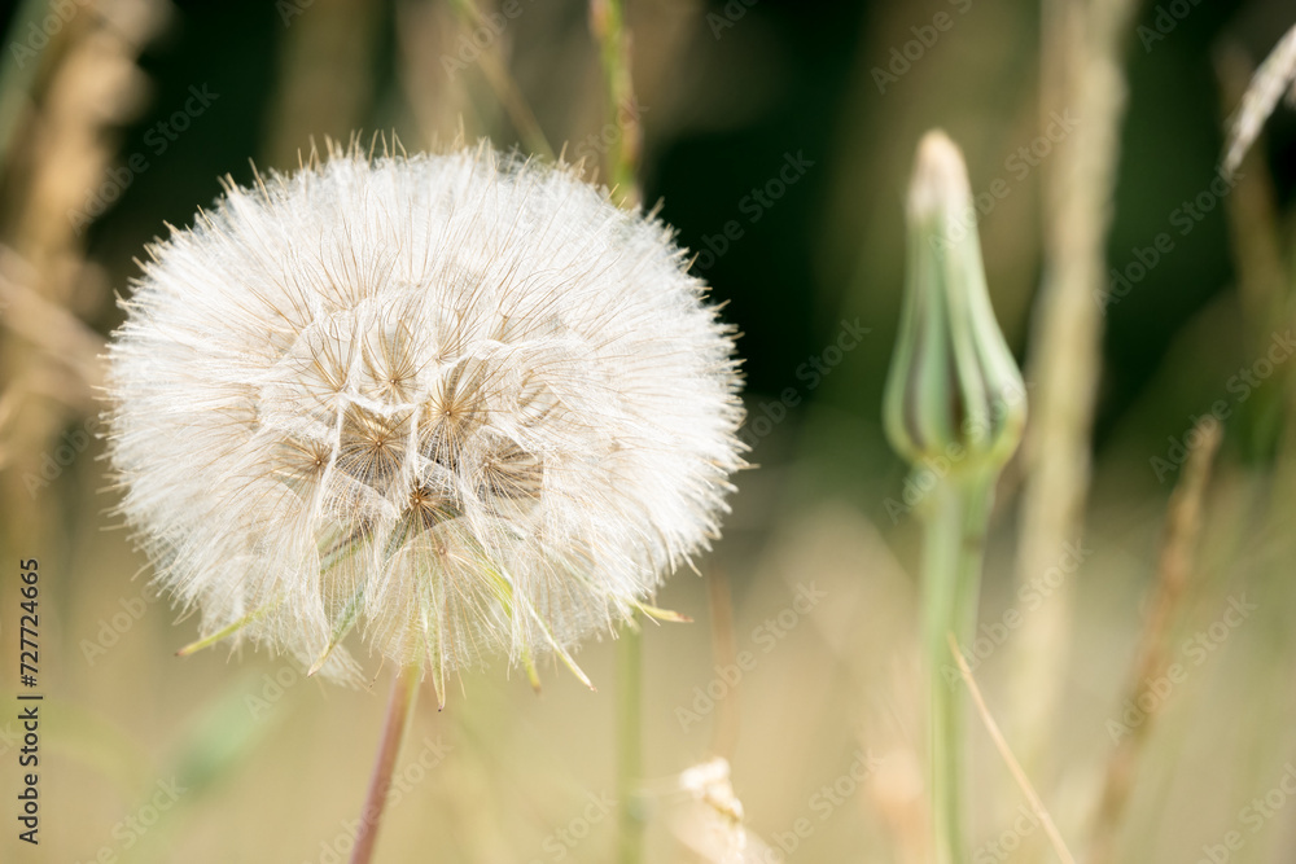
For the dandelion seed, the width is 85 mm.
At its longest, the green flower bud @ (950, 330) measures roughly 48 mm.
The distance between the camera and the dandelion seed comes out to 215 mm.
